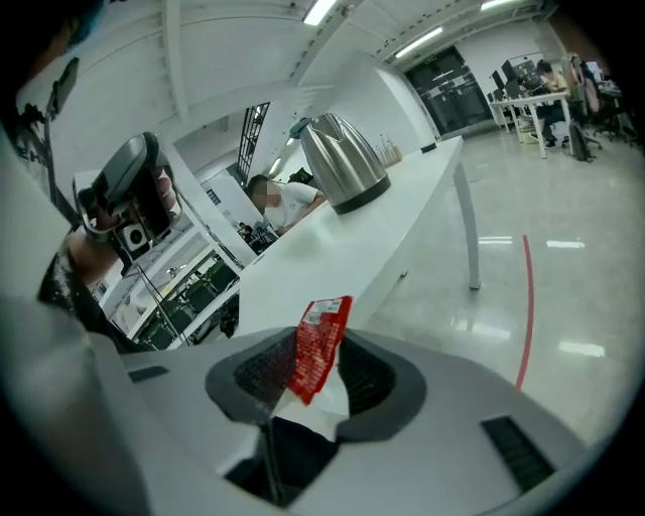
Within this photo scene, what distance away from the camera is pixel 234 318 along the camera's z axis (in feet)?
5.40

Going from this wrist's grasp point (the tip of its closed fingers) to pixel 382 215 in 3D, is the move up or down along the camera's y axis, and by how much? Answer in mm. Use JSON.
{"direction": "up", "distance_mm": 112}

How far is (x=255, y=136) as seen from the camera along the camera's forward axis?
413.0 centimetres

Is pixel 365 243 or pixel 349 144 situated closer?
pixel 365 243

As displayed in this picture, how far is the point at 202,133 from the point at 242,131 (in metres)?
1.41

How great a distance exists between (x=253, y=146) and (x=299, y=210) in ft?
17.54

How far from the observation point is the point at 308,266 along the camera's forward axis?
21.9 cm

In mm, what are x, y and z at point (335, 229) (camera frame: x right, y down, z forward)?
(26, -51, 284)

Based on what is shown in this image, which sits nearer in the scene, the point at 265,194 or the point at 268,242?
the point at 265,194

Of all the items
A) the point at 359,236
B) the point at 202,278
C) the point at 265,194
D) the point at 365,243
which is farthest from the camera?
the point at 202,278

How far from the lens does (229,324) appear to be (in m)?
1.59

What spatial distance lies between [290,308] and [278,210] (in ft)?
4.19

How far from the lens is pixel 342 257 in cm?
17.9

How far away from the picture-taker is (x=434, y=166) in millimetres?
238

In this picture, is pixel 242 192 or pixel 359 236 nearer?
pixel 359 236

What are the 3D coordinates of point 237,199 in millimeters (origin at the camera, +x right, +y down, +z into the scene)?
(-2257, -1537, 3663)

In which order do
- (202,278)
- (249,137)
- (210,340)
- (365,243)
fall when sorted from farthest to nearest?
1. (249,137)
2. (210,340)
3. (202,278)
4. (365,243)

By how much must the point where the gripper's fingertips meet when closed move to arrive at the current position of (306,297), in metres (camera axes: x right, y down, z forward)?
(-0.008, -0.010, 0.048)

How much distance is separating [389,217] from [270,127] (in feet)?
15.82

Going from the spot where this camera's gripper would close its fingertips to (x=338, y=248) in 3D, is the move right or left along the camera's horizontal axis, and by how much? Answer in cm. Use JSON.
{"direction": "right", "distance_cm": 3.0}

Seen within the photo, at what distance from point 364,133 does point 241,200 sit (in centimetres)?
349.4

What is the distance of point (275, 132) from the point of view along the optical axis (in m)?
3.57

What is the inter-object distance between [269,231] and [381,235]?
12.630 feet

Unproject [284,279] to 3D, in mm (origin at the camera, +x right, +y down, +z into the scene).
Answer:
(-58, 37, 235)

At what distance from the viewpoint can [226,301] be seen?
5.671 ft

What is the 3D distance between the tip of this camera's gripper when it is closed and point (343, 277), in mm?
58

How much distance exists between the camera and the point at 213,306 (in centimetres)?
120.8
